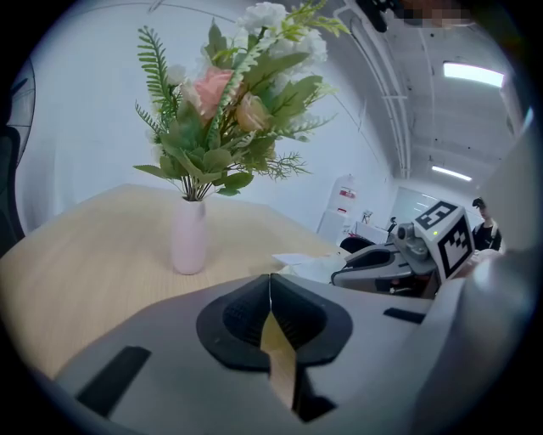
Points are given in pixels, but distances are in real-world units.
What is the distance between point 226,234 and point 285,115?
1.093 feet

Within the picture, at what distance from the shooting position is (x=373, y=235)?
6.784 feet

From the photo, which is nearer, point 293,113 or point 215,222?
point 293,113

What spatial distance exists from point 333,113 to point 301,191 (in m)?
0.945

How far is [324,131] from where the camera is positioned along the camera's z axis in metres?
1.095

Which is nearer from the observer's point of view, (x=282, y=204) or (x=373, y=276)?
(x=373, y=276)

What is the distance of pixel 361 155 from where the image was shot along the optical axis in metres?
1.613

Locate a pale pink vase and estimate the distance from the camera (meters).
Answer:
(188, 238), 0.162 meters

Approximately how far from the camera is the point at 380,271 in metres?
0.121

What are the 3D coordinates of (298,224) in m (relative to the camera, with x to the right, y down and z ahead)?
(0.158, 0.057, 0.720)

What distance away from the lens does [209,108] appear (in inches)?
3.43

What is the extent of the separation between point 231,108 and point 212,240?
291mm

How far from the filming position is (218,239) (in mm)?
321

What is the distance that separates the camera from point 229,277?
20.8cm

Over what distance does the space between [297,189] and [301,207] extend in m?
0.206

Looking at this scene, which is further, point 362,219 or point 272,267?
point 362,219

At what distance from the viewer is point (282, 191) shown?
1.069 m

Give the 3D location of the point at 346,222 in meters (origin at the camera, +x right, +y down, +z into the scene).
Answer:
(0.883, 0.087, 1.358)
